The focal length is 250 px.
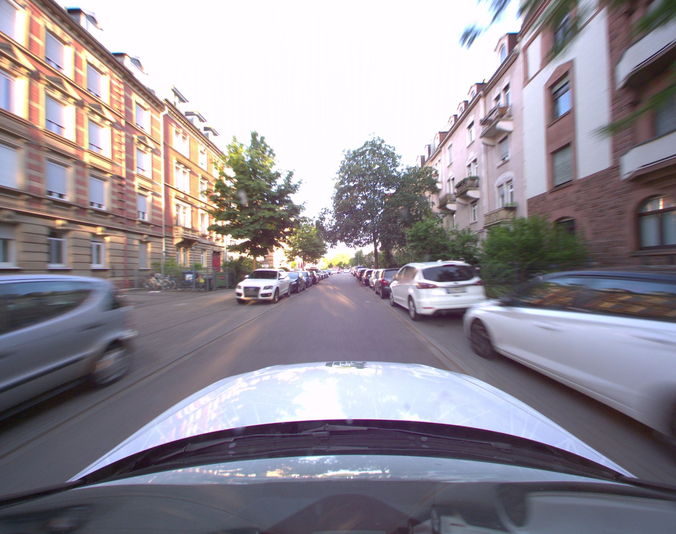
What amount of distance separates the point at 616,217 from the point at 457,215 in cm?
1514

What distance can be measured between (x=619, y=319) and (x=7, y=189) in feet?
65.9

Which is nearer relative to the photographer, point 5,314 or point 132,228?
point 5,314

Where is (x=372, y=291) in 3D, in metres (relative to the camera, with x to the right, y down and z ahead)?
(2.03, 1.75, 17.24)

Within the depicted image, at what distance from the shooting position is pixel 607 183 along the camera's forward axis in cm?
1113

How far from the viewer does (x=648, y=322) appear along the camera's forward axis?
6.73ft

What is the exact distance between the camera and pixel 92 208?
1553 cm

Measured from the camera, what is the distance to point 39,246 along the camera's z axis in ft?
41.5

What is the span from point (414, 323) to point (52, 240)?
19.0 metres

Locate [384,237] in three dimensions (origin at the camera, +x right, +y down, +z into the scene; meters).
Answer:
(3.58, -2.35, 21.91)

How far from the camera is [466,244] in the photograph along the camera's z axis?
15144 millimetres

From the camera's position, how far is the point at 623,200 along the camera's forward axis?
1038 centimetres

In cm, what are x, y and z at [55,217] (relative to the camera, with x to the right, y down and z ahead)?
(-1500, -250, 1318)

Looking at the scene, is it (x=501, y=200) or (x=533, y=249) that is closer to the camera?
(x=533, y=249)

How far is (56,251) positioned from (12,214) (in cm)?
270

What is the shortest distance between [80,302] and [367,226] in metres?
22.4

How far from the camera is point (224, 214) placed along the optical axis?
16.5 metres

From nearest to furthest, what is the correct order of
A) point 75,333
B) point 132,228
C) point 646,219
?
1. point 75,333
2. point 646,219
3. point 132,228

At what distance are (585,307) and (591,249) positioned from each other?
13.1 metres

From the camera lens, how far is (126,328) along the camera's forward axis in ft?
12.8

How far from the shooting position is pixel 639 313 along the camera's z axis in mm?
2237

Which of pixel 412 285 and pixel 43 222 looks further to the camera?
pixel 43 222

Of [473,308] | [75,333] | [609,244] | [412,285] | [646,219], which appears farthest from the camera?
[609,244]
